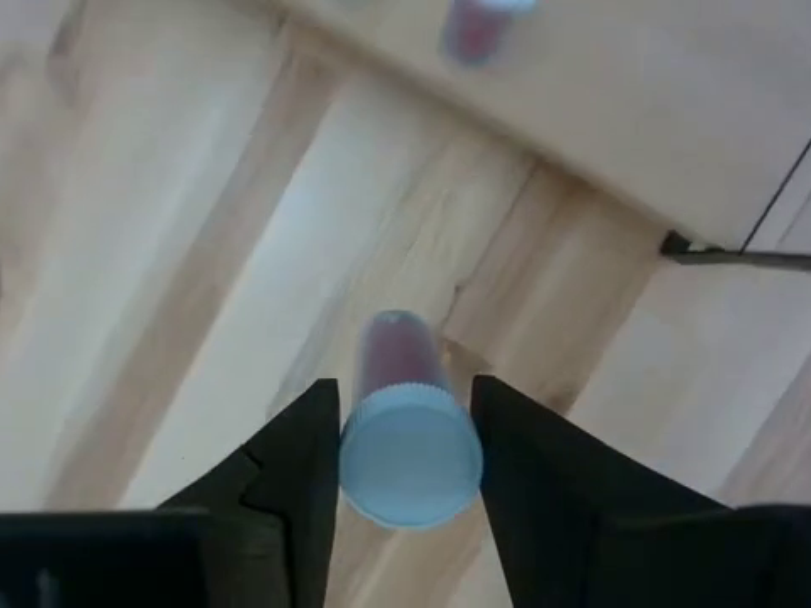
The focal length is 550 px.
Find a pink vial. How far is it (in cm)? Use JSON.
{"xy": [475, 49], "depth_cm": 21.3}
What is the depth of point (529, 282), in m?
0.266
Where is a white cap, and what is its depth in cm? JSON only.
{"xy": [411, 446], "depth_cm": 9.1}
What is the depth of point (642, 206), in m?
0.221
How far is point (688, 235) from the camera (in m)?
0.223
